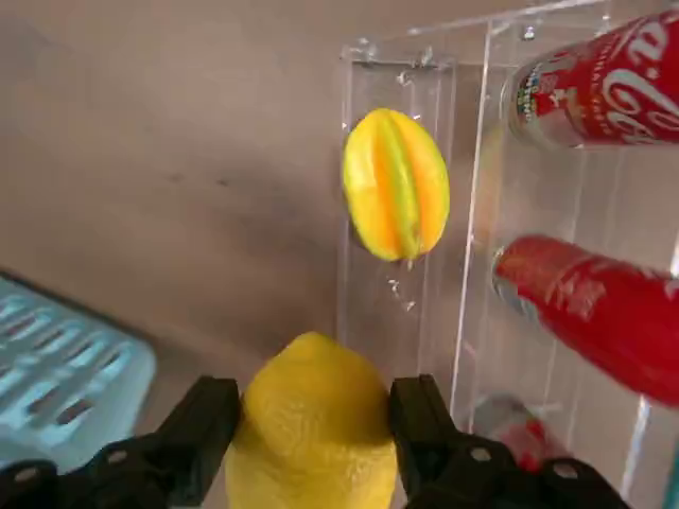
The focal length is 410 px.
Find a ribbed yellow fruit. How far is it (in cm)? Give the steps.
Pixel: (397, 186)
Endpoints: (395, 110), (395, 260)
Apparent size = 260 - 110 = 150 px
Physical size ≈ 10.0 cm
Distance = focal length * physical size / apparent size = 410 * 10.0 / 150 = 27.3 cm
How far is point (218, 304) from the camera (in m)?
0.325
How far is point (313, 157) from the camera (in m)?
0.307
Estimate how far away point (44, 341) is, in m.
0.245
